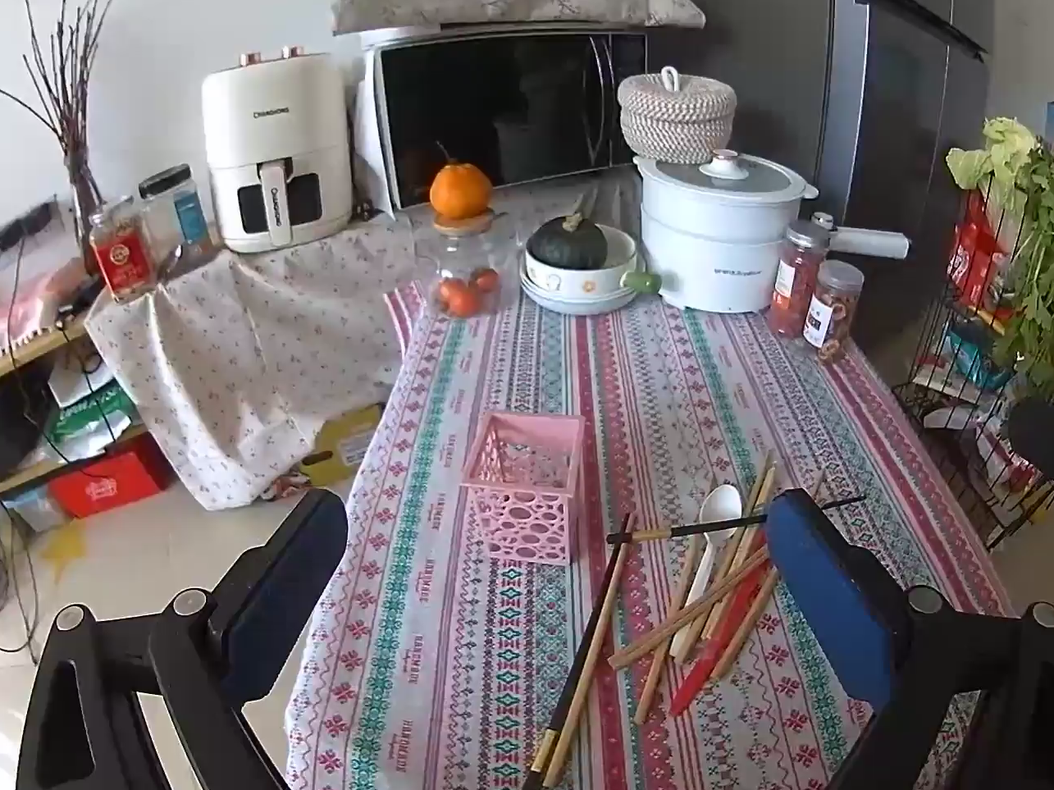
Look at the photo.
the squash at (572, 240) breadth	101 millimeters
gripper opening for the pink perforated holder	80 millimeters
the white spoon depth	407 millimeters
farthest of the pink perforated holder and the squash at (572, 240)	the squash
